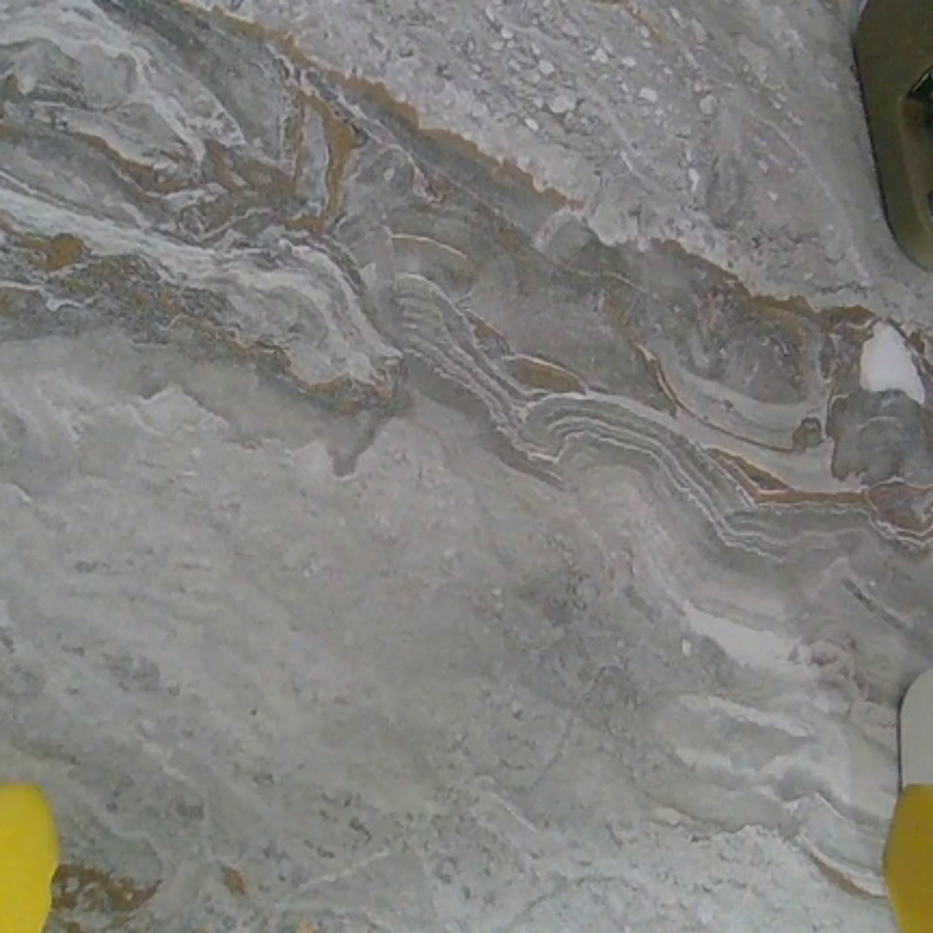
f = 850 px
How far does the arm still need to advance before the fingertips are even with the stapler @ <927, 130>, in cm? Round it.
Something like 15 centimetres.

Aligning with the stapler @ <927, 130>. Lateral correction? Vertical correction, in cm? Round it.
Shift 11 centimetres to the right and 7 centimetres up.

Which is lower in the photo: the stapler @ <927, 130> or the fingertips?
The fingertips are lower in the photo.

